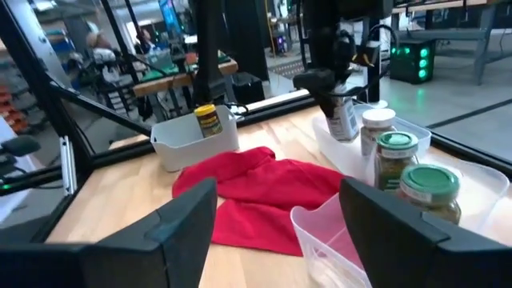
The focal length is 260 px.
Input: Distance, please: fingertips to the green-capped jar at (429, 182). Roughly is fine.
Output: Roughly 18 centimetres.
Input: How far does the hand have to reach forward to get level with the white cap at (378, 117)? Roughly is fine.
Output: Roughly 27 centimetres.
Input: Tell me whether the white cap at (378, 117) sits left of the fingers.
Output: No.
